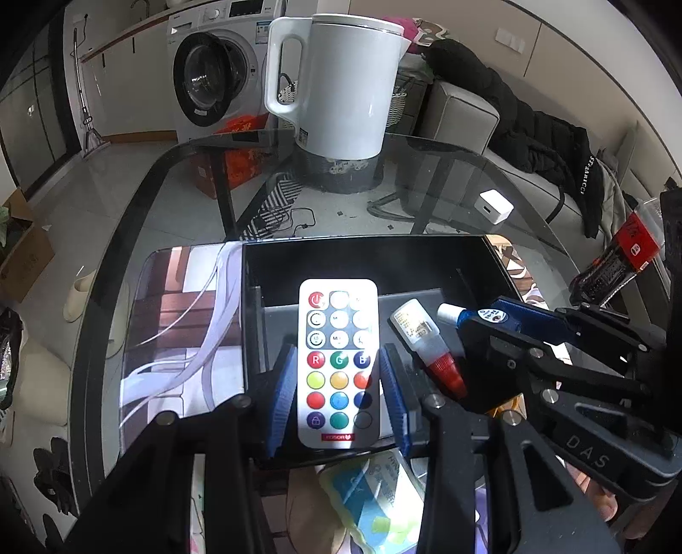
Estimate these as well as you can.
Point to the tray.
(x=367, y=260)

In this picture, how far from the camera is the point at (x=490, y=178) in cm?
42.5 cm

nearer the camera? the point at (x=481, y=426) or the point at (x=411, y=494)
the point at (x=481, y=426)

